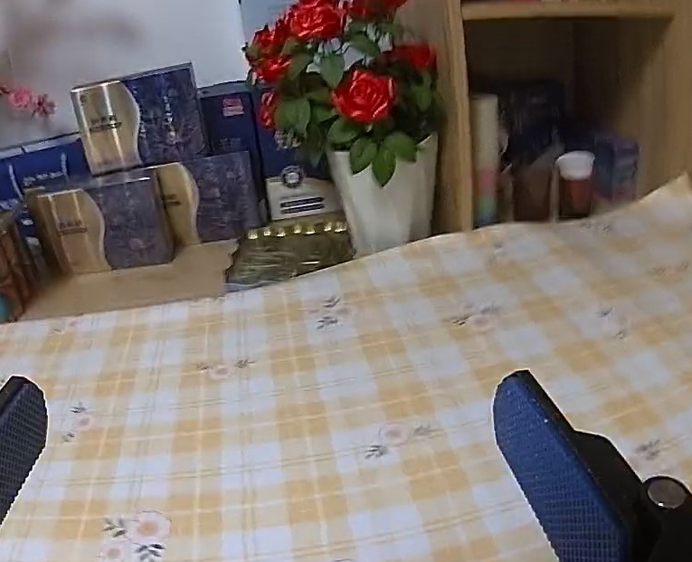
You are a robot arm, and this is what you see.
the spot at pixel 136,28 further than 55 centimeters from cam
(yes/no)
Yes.
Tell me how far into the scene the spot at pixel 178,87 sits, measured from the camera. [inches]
Estimated at 33 inches.
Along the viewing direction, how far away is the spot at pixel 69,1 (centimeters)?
It's about 88 centimeters away.
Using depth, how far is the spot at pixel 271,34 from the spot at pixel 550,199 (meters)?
They're about 0.54 meters apart.
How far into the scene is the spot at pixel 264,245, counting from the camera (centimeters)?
It's roughly 97 centimeters from the lens.
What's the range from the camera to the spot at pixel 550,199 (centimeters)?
It's roughly 93 centimeters from the lens.
